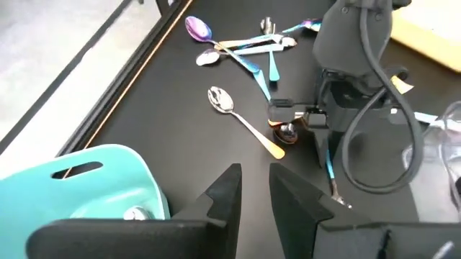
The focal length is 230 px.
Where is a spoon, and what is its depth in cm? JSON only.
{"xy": [220, 98], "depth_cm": 40.8}
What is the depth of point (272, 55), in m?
0.450
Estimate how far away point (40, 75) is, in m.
1.649
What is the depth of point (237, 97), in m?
0.423
